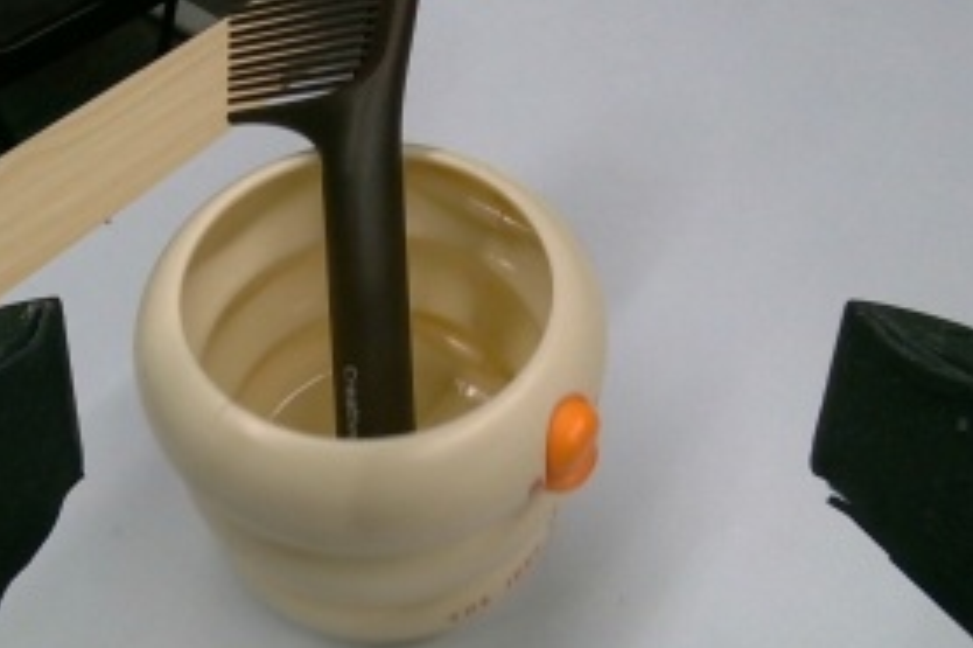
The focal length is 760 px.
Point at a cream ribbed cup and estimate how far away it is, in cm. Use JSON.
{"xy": [369, 495], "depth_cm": 13.8}
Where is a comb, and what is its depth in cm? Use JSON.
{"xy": [341, 110], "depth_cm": 16.0}
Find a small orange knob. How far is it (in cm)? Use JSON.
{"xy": [568, 439], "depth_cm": 14.4}
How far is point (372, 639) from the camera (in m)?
0.200
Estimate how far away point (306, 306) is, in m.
0.212
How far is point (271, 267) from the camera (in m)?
0.196
